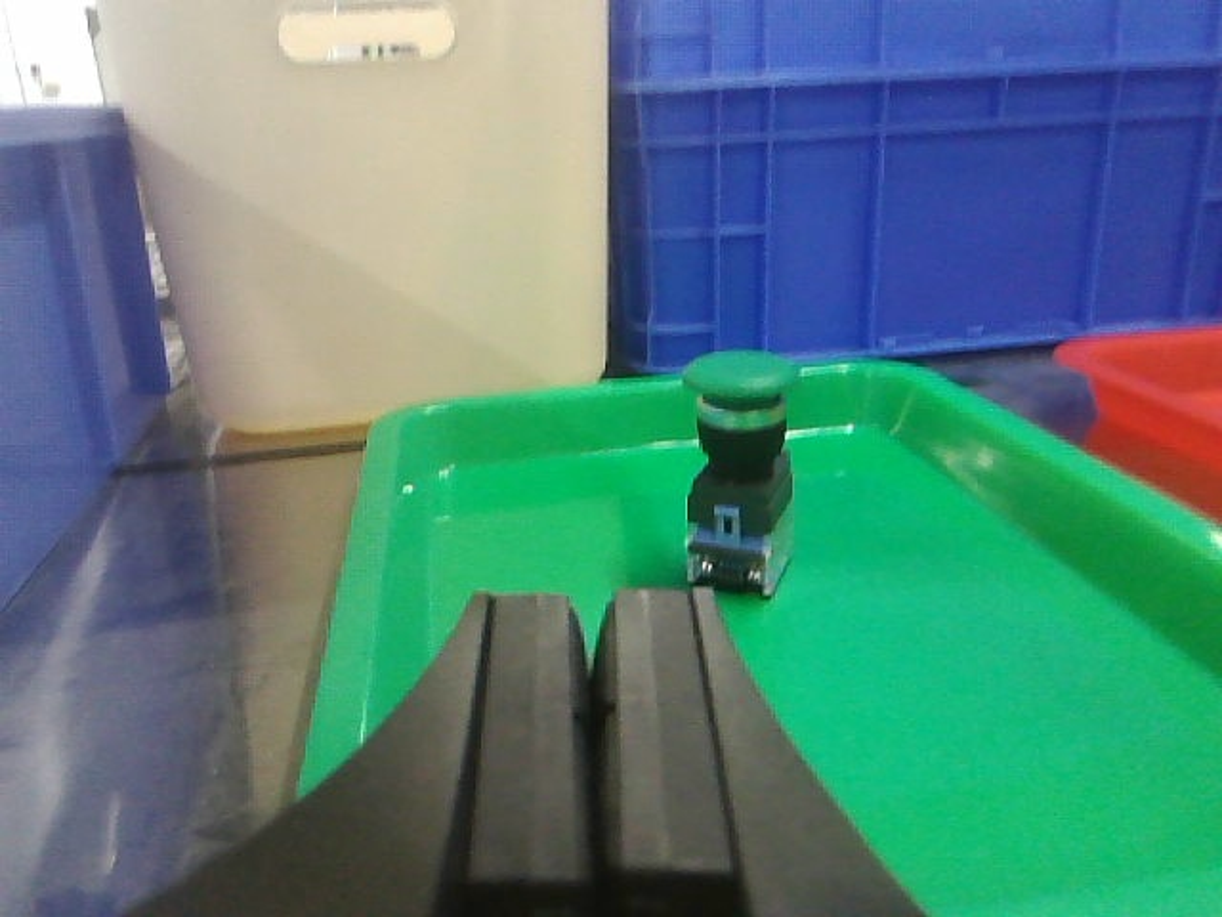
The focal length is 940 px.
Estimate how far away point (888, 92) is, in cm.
50.6
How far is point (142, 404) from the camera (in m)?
0.486
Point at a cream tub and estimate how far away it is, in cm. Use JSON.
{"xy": [365, 191], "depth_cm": 44.7}
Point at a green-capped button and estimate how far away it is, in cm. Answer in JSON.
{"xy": [739, 469], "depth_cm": 30.0}
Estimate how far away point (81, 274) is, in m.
0.405
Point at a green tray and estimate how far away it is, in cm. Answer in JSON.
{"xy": [993, 669], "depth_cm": 26.7}
